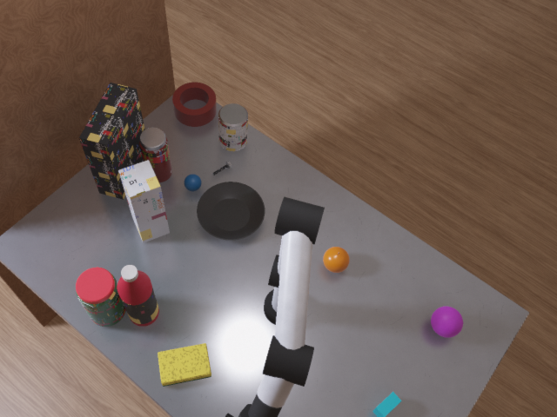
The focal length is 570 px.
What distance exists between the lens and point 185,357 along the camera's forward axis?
1.179 m

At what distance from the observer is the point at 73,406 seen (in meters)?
1.758

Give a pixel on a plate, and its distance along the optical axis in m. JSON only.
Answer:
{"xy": [231, 210], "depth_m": 1.390}

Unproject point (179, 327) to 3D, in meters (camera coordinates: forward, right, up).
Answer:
(1.236, -0.214, -0.259)

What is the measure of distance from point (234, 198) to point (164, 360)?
43.1 cm

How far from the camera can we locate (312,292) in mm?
1301

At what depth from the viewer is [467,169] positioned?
7.642 feet

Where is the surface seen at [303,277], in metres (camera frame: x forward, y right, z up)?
(0.876, 0.038, -0.105)

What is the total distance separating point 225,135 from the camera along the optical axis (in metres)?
1.431

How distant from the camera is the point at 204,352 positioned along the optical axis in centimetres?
118.7

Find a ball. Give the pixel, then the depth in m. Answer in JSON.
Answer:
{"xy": [192, 182], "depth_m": 1.382}

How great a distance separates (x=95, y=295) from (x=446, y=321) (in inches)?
28.46

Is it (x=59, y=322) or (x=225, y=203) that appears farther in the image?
(x=59, y=322)

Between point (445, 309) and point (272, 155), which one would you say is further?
point (272, 155)

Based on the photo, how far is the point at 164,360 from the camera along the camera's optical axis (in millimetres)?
1173

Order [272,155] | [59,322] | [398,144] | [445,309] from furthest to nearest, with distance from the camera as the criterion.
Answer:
[398,144]
[59,322]
[272,155]
[445,309]

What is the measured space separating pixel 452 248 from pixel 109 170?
1.355m

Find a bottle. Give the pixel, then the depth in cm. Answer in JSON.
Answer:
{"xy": [137, 296], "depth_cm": 110.2}

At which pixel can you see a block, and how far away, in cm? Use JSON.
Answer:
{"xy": [387, 405], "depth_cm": 115.0}

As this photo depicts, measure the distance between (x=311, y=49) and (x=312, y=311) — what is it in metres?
1.650

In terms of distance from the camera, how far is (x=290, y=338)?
0.859 meters
